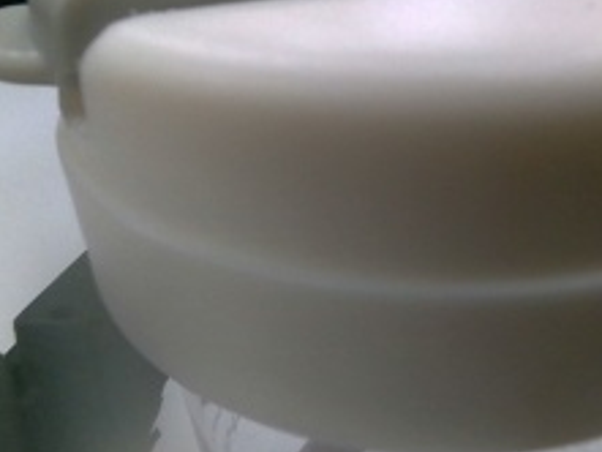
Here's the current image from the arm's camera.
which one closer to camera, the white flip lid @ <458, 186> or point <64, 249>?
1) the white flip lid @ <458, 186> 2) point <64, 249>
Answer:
1
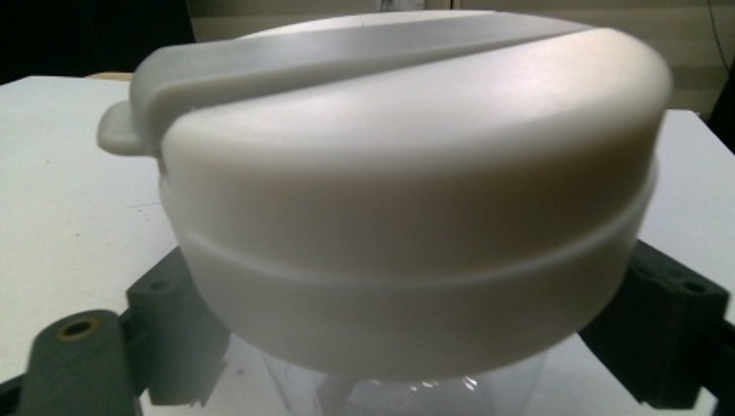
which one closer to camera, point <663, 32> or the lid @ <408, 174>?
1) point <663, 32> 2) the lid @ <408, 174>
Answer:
2
